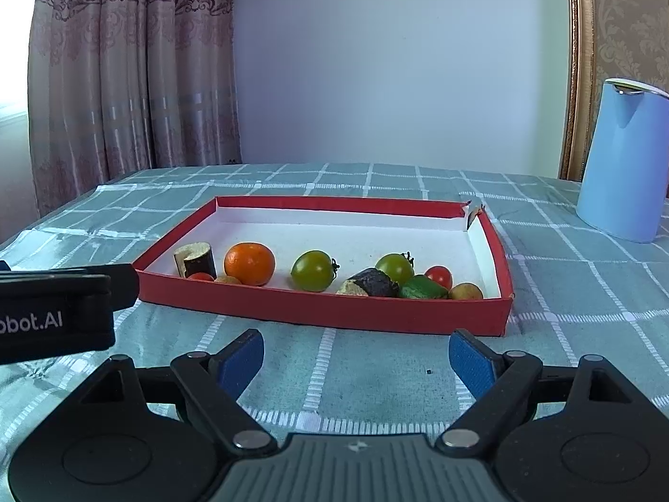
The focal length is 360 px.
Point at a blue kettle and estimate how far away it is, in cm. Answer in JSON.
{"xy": [623, 191], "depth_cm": 40.1}
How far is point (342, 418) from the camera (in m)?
0.19
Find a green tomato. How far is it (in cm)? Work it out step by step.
Location: (314, 270)
Edges: (298, 259), (329, 285)
Size in pixels = √((329 - 298)² + (285 - 259)²) = 40 px
Real size ≈ 3.3 cm
Distance = focal length × real size / size in pixels = 360 × 3.3 / 40 = 29.7 cm
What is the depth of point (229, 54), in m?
1.22
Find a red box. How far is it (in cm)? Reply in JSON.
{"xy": [361, 230], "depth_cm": 40.7}
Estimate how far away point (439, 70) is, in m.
1.03
